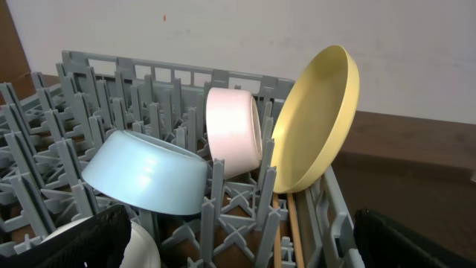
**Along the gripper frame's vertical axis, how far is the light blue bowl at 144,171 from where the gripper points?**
3.9 cm down

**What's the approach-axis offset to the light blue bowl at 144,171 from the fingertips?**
8.9 cm

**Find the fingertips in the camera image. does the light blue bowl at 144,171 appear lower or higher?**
higher

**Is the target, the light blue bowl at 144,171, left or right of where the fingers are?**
left

